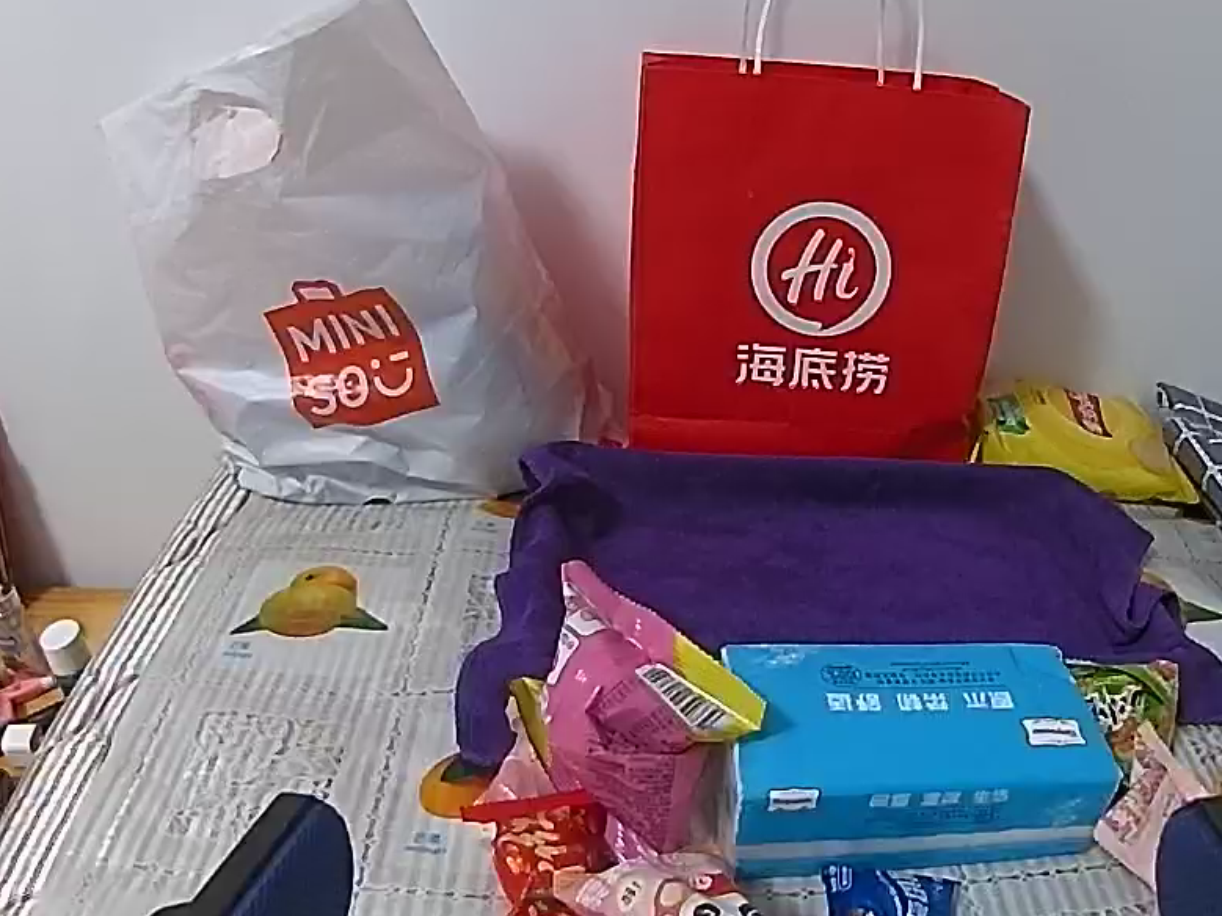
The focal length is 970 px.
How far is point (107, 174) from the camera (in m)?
0.566
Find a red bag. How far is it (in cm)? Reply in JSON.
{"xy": [830, 256], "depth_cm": 55.9}
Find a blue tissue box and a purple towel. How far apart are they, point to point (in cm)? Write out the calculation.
Blue tissue box: pixel (924, 750), depth ≈ 36.0 cm
Purple towel: pixel (822, 554), depth ≈ 57.1 cm
Gap across the image ≈ 7.4 cm
Depth gap = 57.1 − 36.0 = 21.1 cm
Straight-line distance = √(gap across the image² + depth gap²) = √(7.4² + 21.1²) = 22.4 cm
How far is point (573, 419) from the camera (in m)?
0.615
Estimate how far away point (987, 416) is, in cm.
66.1
